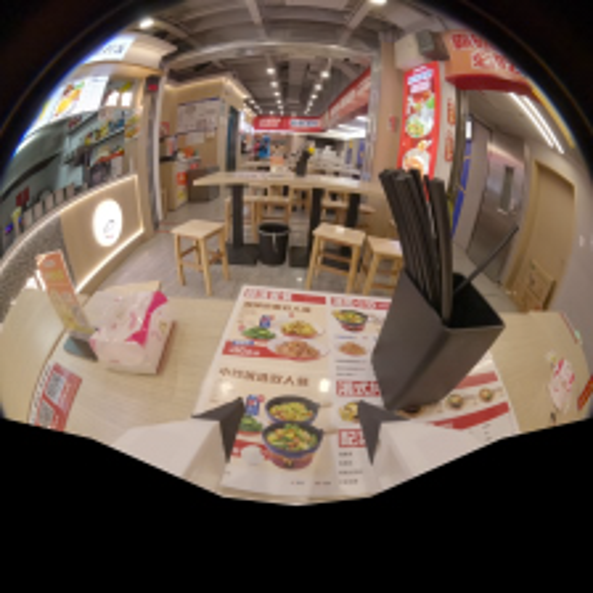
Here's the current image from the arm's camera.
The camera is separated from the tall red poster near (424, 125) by 1.330 meters.
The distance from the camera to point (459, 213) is 3.123 meters.
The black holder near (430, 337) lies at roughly 0.147 meters from the camera.
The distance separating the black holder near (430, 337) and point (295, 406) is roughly 0.143 meters.
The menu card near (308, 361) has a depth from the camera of 0.261 meters.
